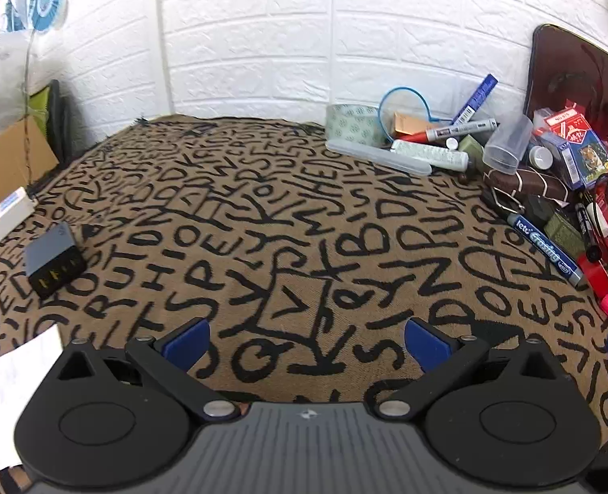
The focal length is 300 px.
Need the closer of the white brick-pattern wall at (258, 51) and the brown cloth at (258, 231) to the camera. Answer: It's the brown cloth.
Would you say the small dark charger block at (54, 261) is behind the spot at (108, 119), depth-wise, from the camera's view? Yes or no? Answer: no
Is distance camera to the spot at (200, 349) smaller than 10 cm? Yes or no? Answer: no
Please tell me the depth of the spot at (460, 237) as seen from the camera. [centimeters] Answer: It's roughly 23.0 cm from the lens.
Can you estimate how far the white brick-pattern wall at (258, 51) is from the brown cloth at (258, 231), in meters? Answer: About 0.363 m apart.
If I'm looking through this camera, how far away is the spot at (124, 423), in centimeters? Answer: Around 4.7 cm.
